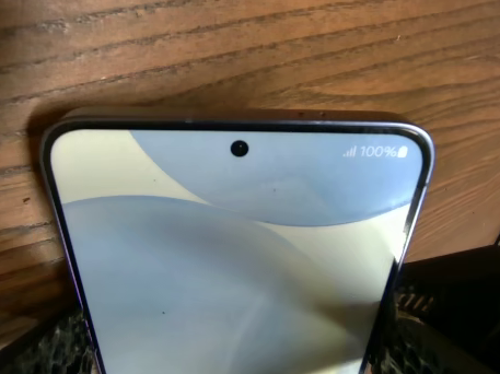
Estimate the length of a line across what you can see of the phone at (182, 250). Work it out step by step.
Physical span ≈ 7.7 cm
Opposite edges: (64, 248), (402, 256)
Apparent span = √((402 - 64)² + (256 - 248)²) = 338 px
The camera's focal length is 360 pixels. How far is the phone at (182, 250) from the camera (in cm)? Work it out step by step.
Distance from the camera = focal length · physical span / apparent span = 360 · 7.7 / 338 = 8.2 cm
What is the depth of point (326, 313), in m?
0.089
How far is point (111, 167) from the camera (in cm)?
7.0
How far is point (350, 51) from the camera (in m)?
0.119
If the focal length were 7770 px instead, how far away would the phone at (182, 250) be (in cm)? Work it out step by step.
Distance from the camera = focal length · physical span / apparent span = 7770 · 7.7 / 338 = 177.0 cm
